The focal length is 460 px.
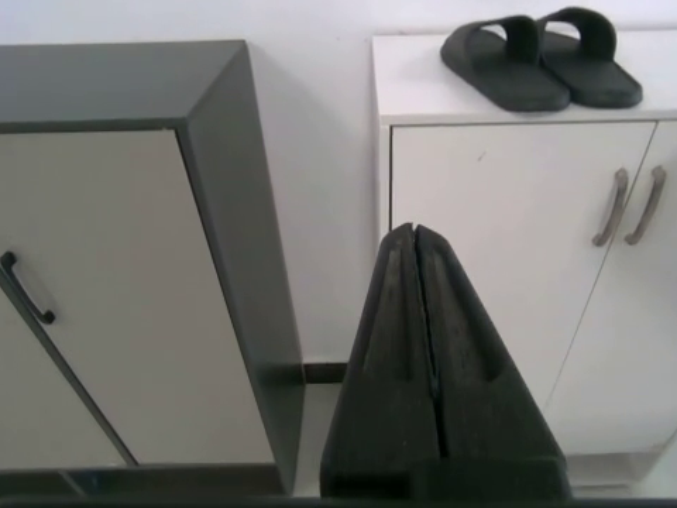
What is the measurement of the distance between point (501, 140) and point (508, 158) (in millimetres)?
21

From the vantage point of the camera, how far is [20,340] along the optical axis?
0.64 metres

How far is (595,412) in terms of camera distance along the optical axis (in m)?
0.72

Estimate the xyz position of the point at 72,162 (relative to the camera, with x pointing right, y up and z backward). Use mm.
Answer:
(-253, 87, -460)

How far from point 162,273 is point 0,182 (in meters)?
0.17

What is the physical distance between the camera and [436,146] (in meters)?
0.43

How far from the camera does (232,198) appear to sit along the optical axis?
0.57m

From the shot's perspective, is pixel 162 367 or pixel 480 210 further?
pixel 162 367

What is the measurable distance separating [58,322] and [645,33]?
34.12 inches

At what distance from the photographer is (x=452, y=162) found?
436 mm

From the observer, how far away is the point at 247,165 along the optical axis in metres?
0.65

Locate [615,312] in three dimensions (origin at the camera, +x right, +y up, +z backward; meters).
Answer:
(0.356, -0.075, -0.561)

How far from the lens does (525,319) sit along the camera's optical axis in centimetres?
57.3

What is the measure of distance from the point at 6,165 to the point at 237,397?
0.42 metres

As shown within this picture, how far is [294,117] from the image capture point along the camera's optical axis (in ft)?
2.42

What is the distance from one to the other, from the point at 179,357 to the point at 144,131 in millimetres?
334

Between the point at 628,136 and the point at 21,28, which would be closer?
the point at 628,136

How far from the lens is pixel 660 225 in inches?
18.69

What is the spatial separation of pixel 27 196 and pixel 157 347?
0.810ft

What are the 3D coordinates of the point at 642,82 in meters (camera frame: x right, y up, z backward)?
(0.307, 0.174, -0.441)
